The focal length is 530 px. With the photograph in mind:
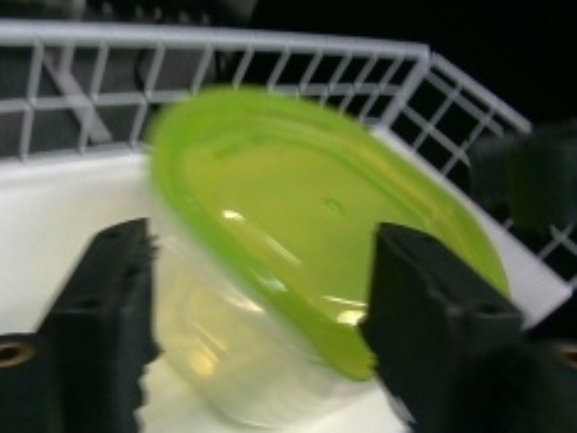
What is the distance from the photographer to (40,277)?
0.159 m

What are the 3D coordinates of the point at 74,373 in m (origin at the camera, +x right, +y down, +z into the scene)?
(-0.030, 0.022, 0.071)

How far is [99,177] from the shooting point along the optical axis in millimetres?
207

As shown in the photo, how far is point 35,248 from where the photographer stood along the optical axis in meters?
0.166

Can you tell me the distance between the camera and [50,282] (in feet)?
0.524

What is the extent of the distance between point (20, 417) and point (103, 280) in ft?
0.090

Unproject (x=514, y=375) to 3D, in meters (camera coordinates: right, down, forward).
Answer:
(0.031, 0.022, 0.077)

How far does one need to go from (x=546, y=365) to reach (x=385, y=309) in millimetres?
32

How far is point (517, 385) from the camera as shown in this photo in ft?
0.249

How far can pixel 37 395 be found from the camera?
5.7 cm

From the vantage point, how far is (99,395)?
72 mm

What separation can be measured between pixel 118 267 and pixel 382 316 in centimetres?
4.9

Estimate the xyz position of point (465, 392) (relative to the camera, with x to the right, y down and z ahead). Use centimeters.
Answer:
(2.5, 2.6, 8.0)

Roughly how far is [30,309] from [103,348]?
0.313 ft

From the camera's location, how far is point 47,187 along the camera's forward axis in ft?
0.620

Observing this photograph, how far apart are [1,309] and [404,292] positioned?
117 millimetres

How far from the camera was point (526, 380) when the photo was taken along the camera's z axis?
0.240 feet
